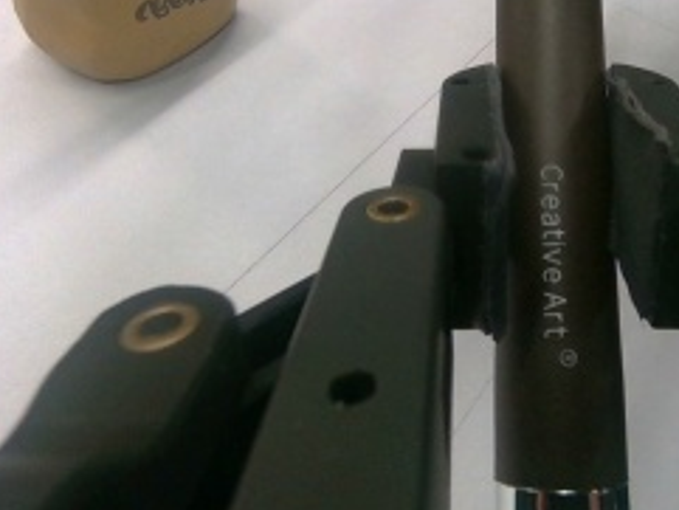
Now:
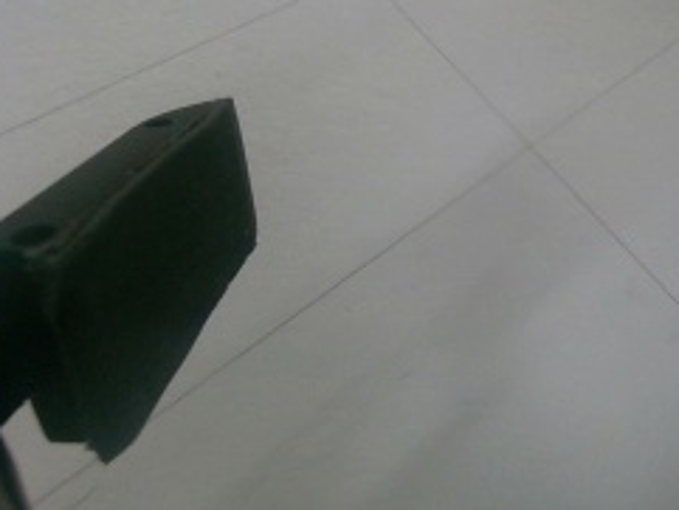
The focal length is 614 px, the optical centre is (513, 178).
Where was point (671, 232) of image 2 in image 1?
out of view
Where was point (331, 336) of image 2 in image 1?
out of view
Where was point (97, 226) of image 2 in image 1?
on the gripper
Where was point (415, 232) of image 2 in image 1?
out of view
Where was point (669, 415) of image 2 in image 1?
out of view
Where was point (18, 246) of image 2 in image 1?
on the gripper
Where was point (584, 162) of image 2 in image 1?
out of view
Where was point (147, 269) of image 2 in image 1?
on the gripper
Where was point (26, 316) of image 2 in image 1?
on the gripper
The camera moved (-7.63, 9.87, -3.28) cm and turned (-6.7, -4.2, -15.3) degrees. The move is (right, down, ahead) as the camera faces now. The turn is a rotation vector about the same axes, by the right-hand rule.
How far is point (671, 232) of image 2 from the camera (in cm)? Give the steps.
Same point in image 1: out of view, so can't triangulate
Estimated depth ≈ 20.2 cm
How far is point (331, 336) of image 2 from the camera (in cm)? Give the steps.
Same point in image 1: out of view, so can't triangulate
Estimated depth ≈ 16.4 cm
